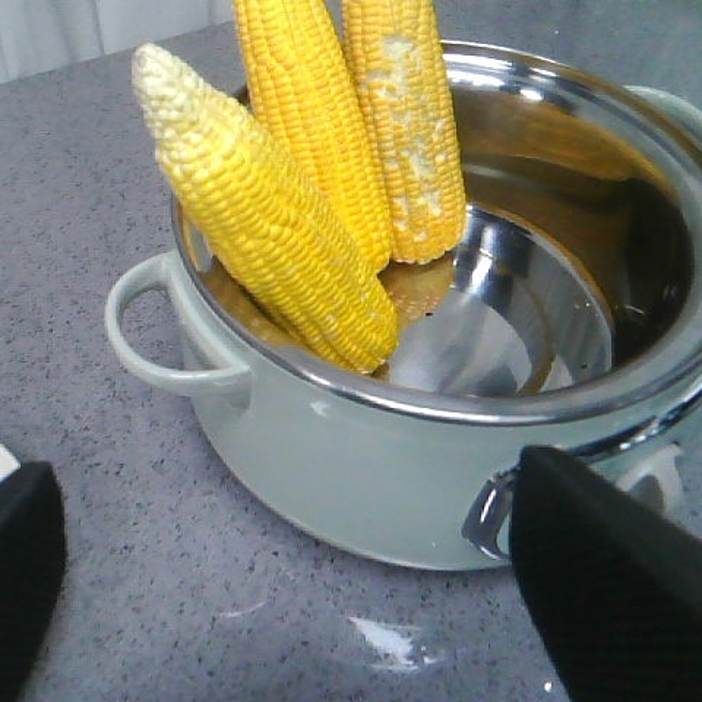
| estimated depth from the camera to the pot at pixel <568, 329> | 371 mm. |
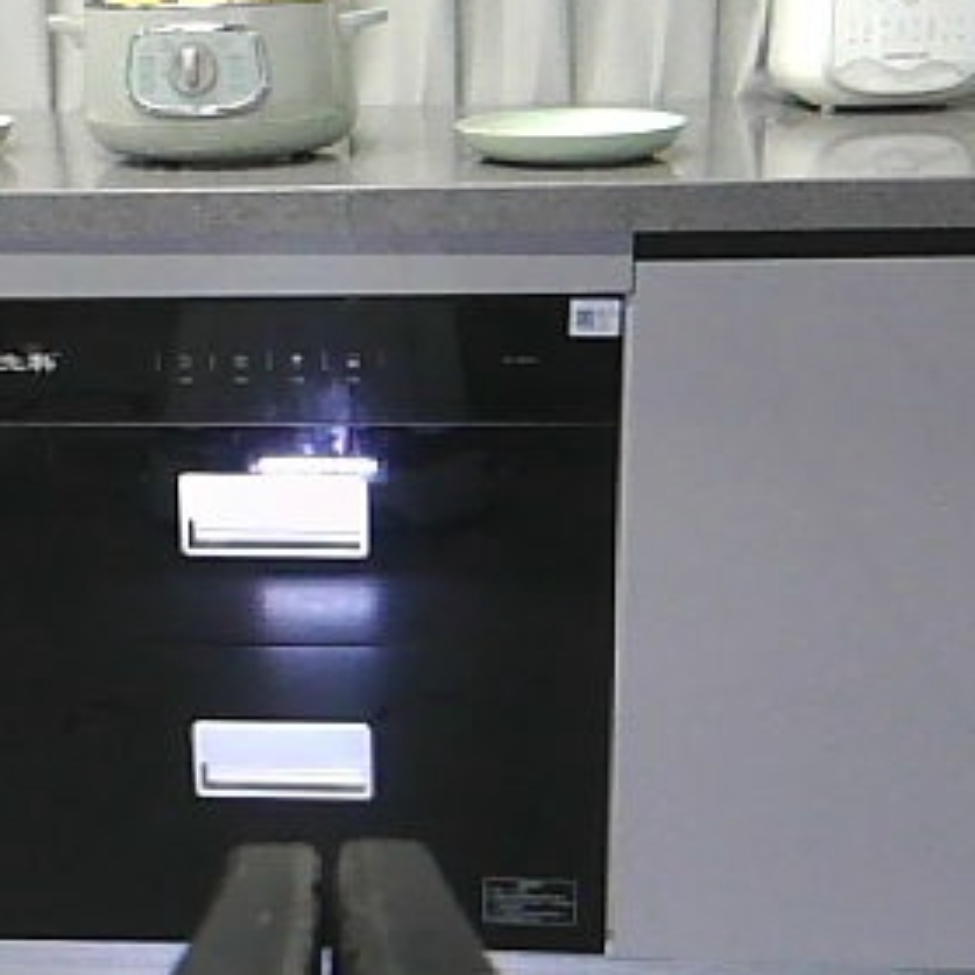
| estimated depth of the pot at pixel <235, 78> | 1439 mm. |
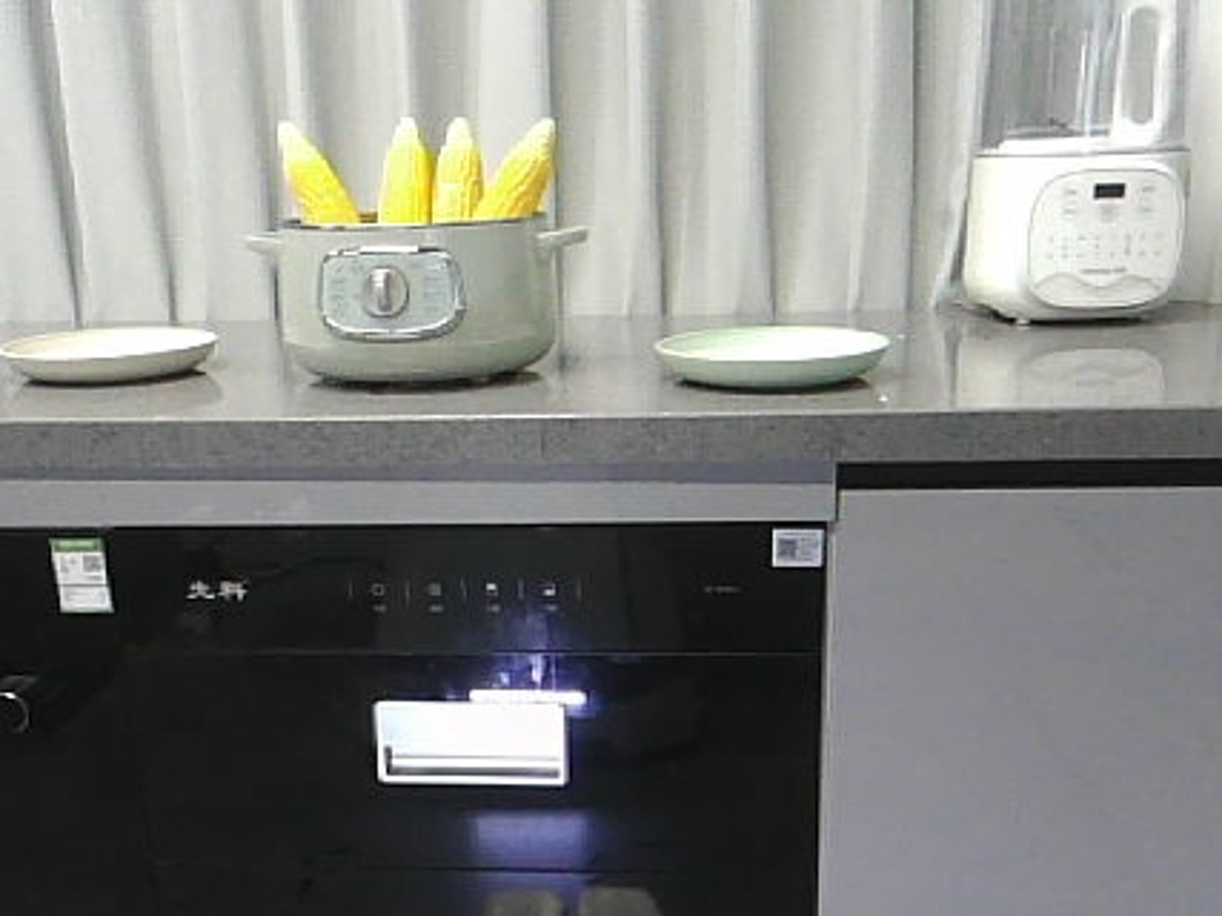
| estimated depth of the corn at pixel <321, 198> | 1426 mm. |
